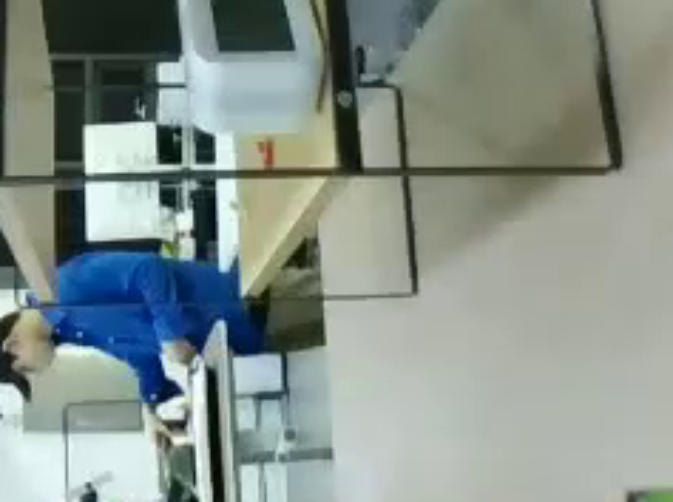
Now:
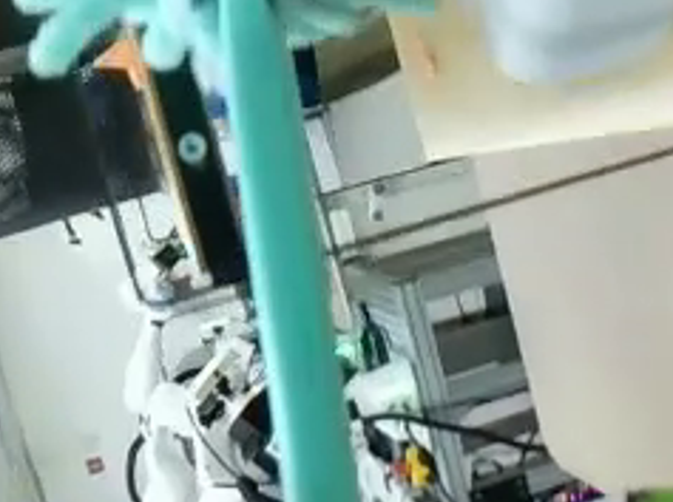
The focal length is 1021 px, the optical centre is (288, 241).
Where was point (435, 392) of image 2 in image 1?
out of view
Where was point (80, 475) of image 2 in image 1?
out of view
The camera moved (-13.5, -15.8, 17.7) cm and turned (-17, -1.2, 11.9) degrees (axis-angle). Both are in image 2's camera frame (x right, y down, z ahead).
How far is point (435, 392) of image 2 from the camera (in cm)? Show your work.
Match in image 1: out of view, so can't triangulate
Depth by eye: about 244.6 cm
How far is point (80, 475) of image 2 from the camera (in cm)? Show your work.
Match in image 1: out of view, so can't triangulate
Depth by eye: about 608.7 cm
